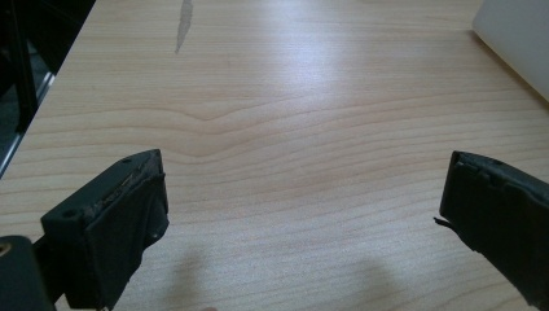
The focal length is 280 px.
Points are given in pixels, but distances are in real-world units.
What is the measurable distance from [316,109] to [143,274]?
117 mm

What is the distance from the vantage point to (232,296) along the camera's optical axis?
9.9 cm

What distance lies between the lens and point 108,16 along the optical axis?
210mm

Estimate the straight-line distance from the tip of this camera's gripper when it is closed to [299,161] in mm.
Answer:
27

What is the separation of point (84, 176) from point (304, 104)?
0.387 ft

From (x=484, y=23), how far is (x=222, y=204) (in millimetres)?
243

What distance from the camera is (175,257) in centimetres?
10.6

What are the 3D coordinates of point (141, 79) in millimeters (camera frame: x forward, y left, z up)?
(168, 80, 46)

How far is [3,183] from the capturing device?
0.392ft

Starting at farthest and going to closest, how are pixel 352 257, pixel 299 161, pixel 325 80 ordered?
pixel 325 80 > pixel 299 161 > pixel 352 257

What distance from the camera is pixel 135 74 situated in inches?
6.69

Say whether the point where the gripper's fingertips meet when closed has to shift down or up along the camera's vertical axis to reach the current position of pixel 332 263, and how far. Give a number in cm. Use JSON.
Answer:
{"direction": "down", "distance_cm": 4.0}

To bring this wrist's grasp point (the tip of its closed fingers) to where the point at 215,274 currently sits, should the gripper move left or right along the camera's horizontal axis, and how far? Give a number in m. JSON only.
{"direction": "left", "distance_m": 0.032}

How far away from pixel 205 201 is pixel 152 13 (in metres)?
0.175

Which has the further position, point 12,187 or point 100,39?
point 100,39

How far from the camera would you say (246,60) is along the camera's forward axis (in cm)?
18.7

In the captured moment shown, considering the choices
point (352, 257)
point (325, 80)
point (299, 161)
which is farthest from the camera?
point (325, 80)

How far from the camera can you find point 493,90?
187 mm

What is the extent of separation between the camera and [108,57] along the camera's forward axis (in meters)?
0.179

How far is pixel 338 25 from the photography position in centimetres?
22.5

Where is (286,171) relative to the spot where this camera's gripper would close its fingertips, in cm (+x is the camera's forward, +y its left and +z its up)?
(2.2, 0.4, -0.6)

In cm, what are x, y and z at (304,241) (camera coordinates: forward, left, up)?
(11.3, -1.2, -3.5)

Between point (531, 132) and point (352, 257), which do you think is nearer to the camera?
point (352, 257)

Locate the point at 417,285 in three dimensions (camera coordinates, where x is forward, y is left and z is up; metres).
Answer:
(0.105, -0.054, -0.049)

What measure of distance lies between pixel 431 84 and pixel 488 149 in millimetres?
56

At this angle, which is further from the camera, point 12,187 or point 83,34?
point 83,34

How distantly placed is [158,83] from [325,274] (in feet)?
0.453
